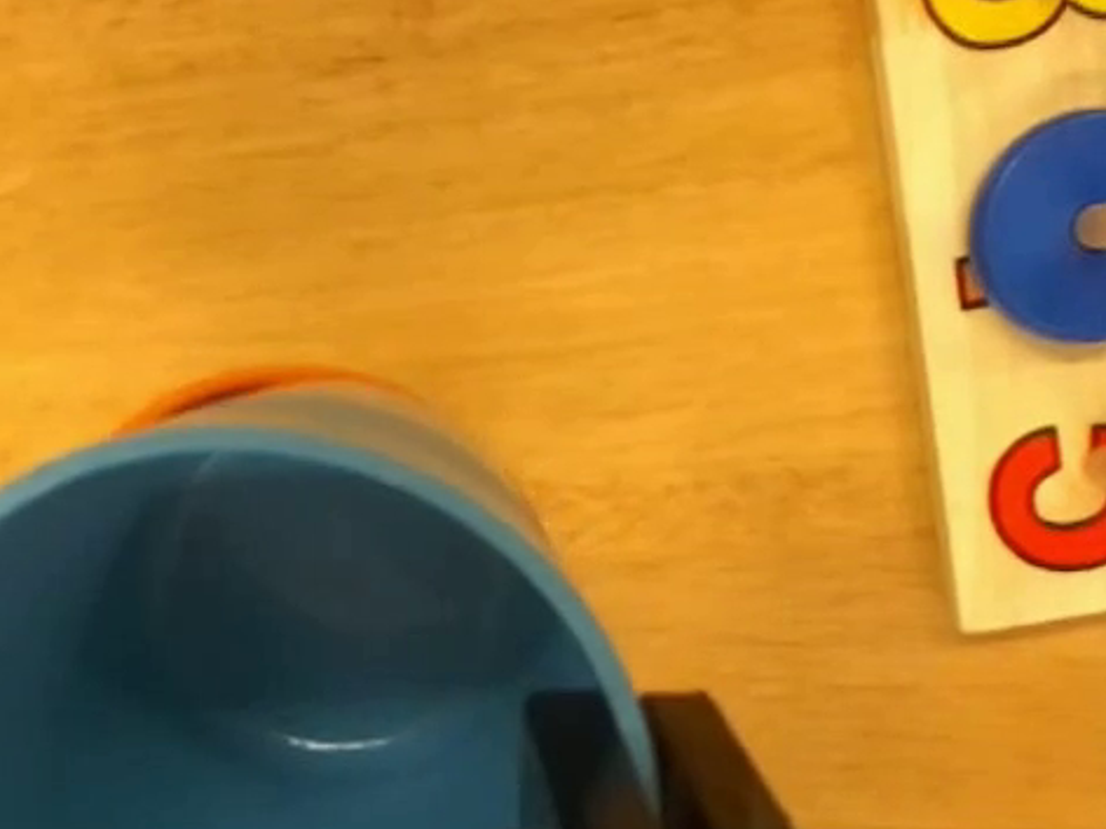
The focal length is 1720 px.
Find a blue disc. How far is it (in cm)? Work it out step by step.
Pixel: (1097, 155)
Opposite edges: (1093, 111), (1093, 343)
Size in pixels = 343 - 111 = 232 px
Physical size ~ 3.8 cm
Distance = focal length * physical size / size in pixels = 1720 * 3.8 / 232 = 28.2 cm
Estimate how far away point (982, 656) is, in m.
0.320
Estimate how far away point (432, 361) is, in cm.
32.2
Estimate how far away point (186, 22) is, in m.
0.316
